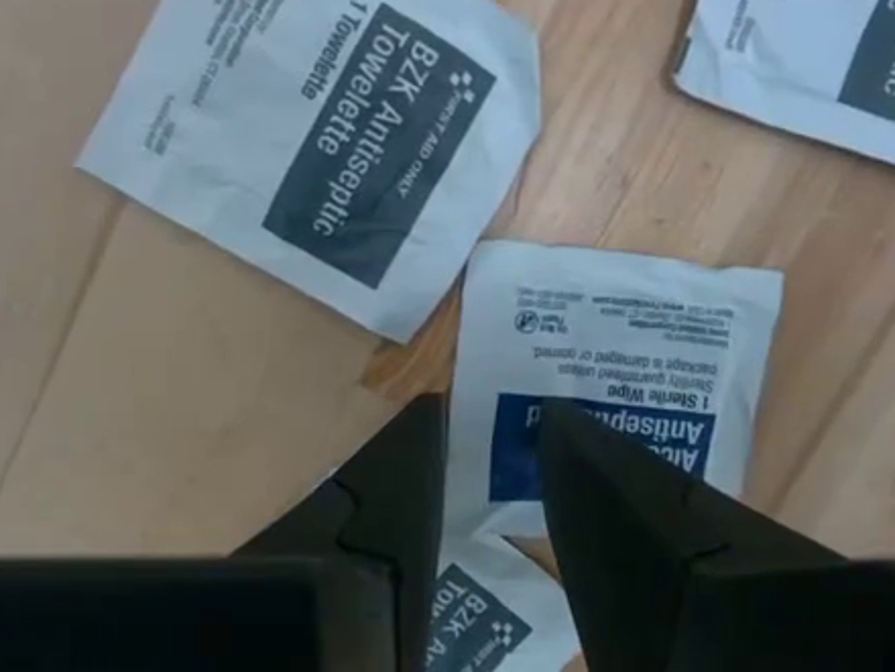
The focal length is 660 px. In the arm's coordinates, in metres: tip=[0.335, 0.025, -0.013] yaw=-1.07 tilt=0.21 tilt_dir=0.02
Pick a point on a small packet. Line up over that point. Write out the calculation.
Small packet: pixel (627, 332)
Spot straight below the gripper: (491, 419)
Error right in the image: about 0.021 m
Error up in the image: about 0.015 m
Image right, in the arm's axes = (cos(yaw), sin(yaw)) = (cos(-1.07), sin(-1.07)) = (0.480, -0.877)
Image up, in the arm's axes = (-sin(yaw), cos(yaw)) = (0.877, 0.480)
Move = error right * image right + error up * image up = 0.021 * (0.480, -0.877) + 0.015 * (0.877, 0.480) = (0.023, -0.011) m
Target = tip + move = (0.335, 0.025) + (0.023, -0.011) = (0.358, 0.014) m
Distance to move = sqrt(0.023^2 + (-0.011)^2) = 0.025 m
Lined up already (within 0.02 m)? 0.025 >= 0.02, so no
